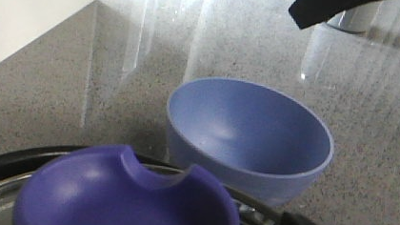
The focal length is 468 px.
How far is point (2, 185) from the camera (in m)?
0.194
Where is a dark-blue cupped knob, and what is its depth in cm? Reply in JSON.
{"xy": [120, 223], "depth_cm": 13.4}
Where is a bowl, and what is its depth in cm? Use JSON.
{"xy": [254, 133], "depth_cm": 48.9}
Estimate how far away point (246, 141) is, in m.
0.486
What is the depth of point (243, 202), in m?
0.206
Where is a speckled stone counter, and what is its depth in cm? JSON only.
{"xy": [33, 81], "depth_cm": 53.0}
